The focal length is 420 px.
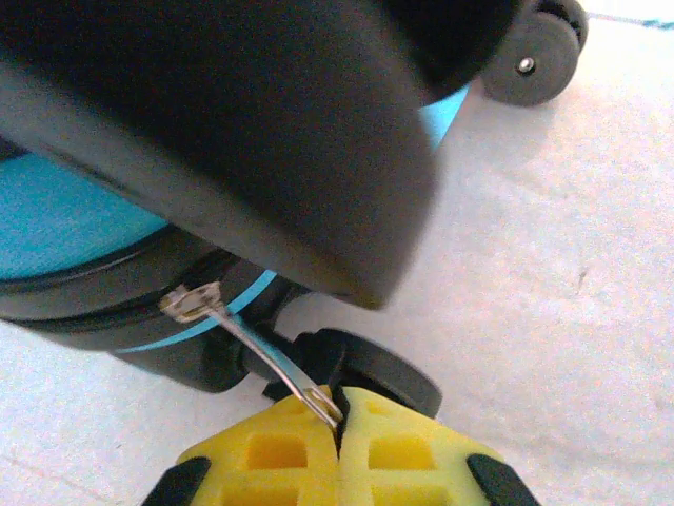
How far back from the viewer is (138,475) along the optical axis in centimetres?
18.6

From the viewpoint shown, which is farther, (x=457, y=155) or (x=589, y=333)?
(x=457, y=155)

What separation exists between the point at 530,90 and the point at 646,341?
0.166 meters

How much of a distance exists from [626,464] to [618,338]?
5.5cm

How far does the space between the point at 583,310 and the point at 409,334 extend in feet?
0.287

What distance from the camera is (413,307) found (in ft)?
0.706

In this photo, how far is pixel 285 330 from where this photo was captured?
0.708 feet

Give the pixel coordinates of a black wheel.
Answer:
(533, 58)

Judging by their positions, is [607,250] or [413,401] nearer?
[413,401]

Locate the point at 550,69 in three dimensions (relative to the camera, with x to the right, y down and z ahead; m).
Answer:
(0.135, -0.114, 0.253)

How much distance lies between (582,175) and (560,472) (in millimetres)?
168

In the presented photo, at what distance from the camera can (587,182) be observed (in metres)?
0.245

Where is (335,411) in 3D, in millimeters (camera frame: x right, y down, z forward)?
(1, 30, 78)

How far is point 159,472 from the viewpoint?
0.610 feet

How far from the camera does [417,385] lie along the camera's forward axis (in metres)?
0.126

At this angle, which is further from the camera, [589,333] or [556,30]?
[556,30]

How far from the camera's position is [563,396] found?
184 mm

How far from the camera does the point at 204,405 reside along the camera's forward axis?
0.200 meters
